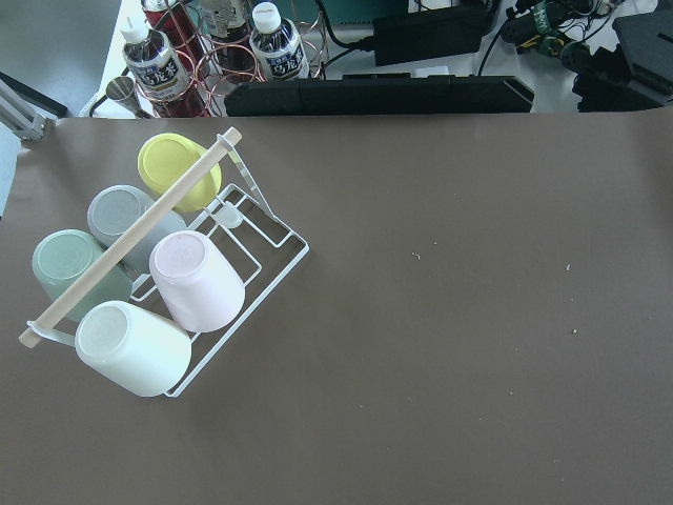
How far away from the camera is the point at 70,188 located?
639 mm

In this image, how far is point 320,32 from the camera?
2.345 ft

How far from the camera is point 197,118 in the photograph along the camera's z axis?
657mm

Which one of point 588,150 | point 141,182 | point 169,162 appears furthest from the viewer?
point 141,182

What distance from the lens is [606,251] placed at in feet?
1.79

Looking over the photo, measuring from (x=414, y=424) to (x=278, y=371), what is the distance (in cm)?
15.5

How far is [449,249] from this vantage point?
56.2 cm

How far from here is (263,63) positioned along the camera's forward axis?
608 mm

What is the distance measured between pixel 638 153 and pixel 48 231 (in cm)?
73.2

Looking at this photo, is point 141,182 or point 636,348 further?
point 141,182

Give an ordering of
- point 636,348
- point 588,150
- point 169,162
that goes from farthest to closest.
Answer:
point 588,150 > point 636,348 > point 169,162

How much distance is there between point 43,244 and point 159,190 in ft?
0.35

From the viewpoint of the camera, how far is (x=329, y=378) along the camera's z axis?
52.7 centimetres

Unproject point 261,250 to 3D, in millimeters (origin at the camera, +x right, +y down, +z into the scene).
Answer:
(-90, -5, 583)

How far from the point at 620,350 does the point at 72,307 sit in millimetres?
528

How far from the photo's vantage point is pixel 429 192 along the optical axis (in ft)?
1.93

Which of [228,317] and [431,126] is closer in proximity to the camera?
[228,317]

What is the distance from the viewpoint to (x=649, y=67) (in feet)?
1.95

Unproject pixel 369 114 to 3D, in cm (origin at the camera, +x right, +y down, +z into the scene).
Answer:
(4.2, -18.3, 63.3)

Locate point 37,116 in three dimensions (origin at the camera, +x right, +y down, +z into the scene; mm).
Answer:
(-402, -186, 654)

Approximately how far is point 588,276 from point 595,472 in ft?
0.66

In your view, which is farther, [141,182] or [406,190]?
[141,182]

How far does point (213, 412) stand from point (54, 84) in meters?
1.79
